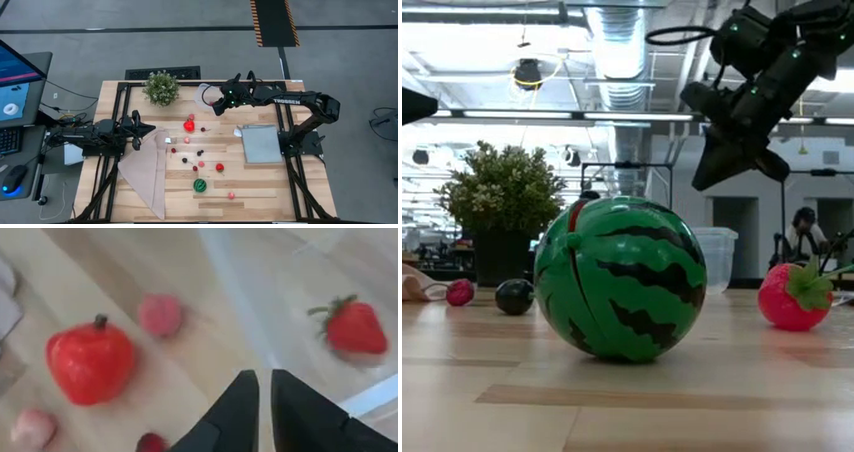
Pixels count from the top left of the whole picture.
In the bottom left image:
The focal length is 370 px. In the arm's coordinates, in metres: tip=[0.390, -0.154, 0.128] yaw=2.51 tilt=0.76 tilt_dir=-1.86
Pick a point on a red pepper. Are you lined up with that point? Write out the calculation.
Red pepper: pixel (90, 360)
Spot straight below the gripper: (311, 420)
Offset right in the image ≈ -0.137 m
Offset up in the image ≈ 0.038 m
Image right, in the arm's axes = (cos(yaw), sin(yaw)) = (cos(2.51), sin(2.51)) = (-0.807, 0.590)
Image up, in the arm's axes = (-sin(yaw), cos(yaw)) = (-0.590, -0.807)
Move = offset right × image right + offset up × image up = -0.137 × (-0.807, 0.590) + 0.038 × (-0.590, -0.807) = (0.088, -0.111) m
Goal = tip + move = (0.390, -0.154) + (0.088, -0.111) = (0.478, -0.265) m
Length of the move = √(0.088² + (-0.111)²) = 0.142 m
Lined up (within 0.02 m)? 0.142 ≥ 0.02, so no
